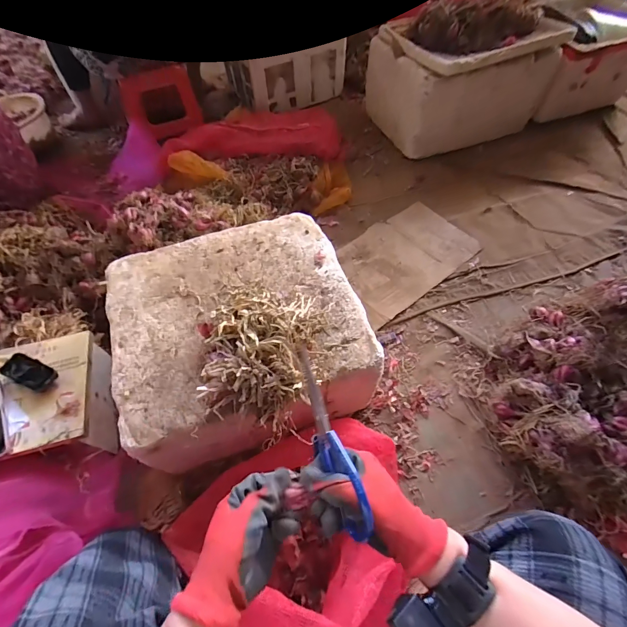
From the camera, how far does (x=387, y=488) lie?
338 mm

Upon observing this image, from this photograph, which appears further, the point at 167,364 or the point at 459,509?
the point at 459,509

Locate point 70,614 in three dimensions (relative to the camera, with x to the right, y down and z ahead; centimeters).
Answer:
(-21.3, 26.4, 29.8)

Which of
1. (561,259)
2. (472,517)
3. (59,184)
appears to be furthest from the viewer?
(59,184)

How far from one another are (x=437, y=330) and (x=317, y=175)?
686mm

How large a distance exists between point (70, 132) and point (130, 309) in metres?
1.519

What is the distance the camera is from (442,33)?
3.755ft

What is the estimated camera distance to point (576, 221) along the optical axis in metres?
1.252

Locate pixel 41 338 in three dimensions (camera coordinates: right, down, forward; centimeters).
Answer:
(-59.0, 5.5, 73.8)

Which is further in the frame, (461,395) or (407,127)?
(407,127)

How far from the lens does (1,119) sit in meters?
1.096

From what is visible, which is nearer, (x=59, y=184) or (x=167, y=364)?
(x=167, y=364)

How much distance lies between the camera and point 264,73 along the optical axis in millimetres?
1432

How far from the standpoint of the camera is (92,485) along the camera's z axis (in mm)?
638

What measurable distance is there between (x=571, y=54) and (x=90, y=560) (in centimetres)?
194.9

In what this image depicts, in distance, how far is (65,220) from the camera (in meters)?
1.074

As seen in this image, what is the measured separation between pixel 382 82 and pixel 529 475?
145.0 cm

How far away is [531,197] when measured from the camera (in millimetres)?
1366

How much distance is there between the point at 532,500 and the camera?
2.368 feet

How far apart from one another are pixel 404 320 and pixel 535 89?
3.863 ft

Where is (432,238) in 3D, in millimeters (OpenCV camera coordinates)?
(393, -248, 1124)

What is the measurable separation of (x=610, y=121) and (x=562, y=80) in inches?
18.53

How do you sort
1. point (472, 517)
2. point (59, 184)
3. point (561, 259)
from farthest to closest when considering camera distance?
point (59, 184), point (561, 259), point (472, 517)
